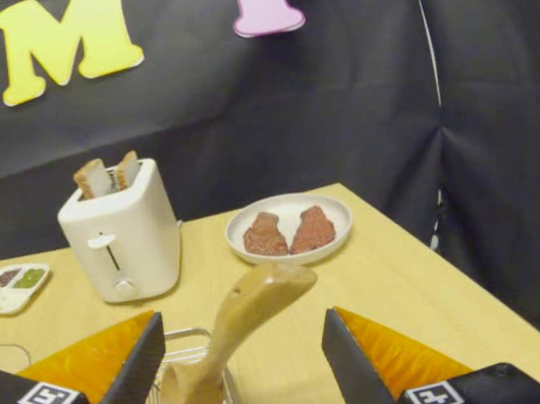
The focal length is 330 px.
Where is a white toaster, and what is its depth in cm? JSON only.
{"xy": [119, 225], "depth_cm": 37.3}
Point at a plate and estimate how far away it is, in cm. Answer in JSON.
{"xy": [287, 205], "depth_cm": 59.4}
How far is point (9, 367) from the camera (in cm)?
28.8
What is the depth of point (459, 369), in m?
0.077
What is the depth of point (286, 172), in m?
0.767
